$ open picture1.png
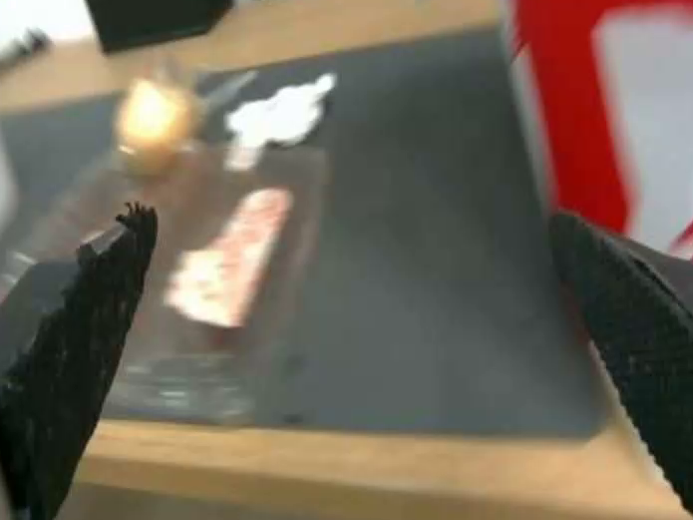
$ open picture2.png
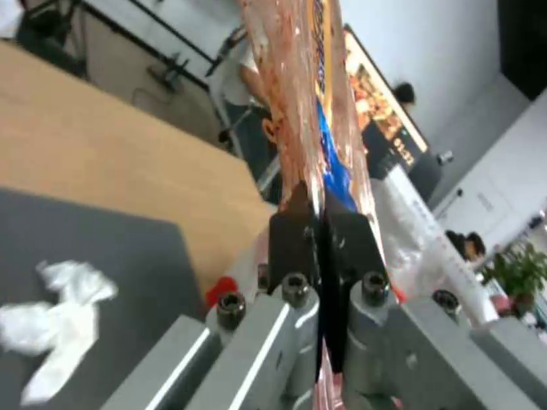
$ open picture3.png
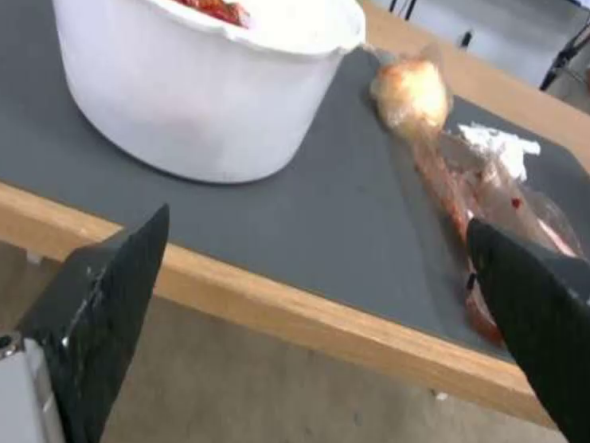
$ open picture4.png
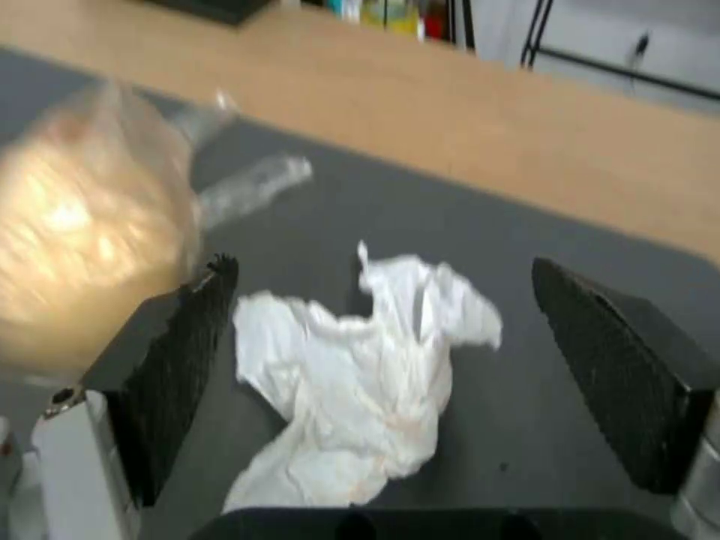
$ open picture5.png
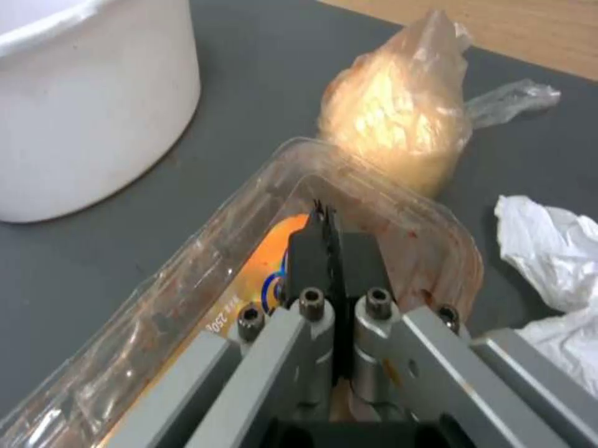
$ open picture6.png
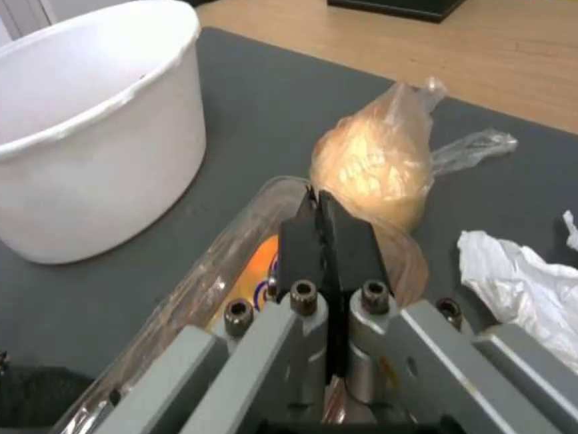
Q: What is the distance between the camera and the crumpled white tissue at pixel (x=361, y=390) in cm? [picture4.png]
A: 13.7
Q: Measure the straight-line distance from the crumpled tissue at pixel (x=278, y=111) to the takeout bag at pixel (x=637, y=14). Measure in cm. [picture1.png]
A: 32.7
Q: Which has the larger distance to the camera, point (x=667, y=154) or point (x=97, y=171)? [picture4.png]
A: point (x=667, y=154)
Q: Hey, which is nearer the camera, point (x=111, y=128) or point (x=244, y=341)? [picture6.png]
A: point (x=244, y=341)
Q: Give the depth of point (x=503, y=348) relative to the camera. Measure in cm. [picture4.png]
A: 18.4
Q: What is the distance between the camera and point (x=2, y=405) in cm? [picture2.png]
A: 29.3
